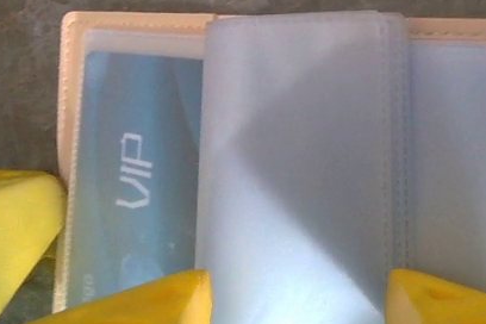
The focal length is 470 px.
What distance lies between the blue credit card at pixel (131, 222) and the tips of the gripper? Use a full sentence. The distance separating the blue credit card at pixel (131, 222) from the fingertips is 58 mm.
